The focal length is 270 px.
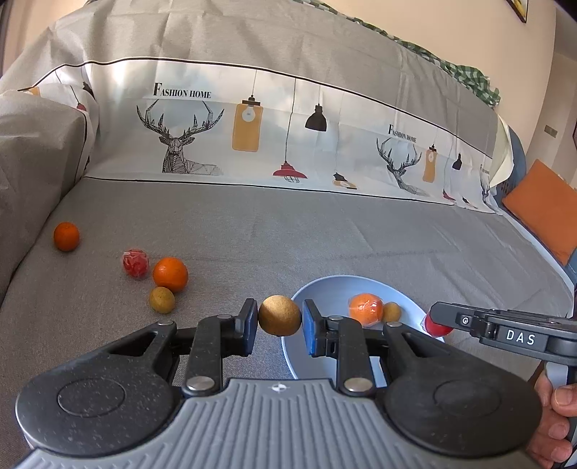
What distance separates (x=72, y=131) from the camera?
278 mm

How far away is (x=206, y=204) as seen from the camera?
0.428 m

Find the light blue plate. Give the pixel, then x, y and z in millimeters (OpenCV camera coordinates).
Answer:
(324, 288), at (50, 55, 305)

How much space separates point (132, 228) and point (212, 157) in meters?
0.273

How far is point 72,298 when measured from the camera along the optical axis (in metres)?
0.215

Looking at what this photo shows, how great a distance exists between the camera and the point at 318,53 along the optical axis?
0.532 m

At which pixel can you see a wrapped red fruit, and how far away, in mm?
(136, 262), 260 mm

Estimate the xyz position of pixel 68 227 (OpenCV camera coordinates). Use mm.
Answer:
(-266, -17, 259)

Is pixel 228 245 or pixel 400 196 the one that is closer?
pixel 228 245

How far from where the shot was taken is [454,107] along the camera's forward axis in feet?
2.390

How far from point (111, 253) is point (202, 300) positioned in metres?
0.133

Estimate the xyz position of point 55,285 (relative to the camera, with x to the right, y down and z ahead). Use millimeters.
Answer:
(-247, 49, 215)

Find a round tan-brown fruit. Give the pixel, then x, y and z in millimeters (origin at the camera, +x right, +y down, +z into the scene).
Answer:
(279, 316), at (-1, 37, 131)

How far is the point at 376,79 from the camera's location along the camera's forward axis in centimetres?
60.3

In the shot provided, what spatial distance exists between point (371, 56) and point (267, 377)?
76.0 centimetres

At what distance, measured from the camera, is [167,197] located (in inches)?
16.29

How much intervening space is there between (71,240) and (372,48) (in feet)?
2.599

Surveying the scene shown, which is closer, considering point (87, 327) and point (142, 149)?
point (87, 327)

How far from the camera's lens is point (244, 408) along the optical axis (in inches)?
2.09

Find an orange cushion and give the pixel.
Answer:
(544, 205)

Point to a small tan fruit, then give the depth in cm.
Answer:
(162, 300), 23.7 cm

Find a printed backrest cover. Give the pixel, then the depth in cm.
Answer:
(252, 122), 56.0 cm
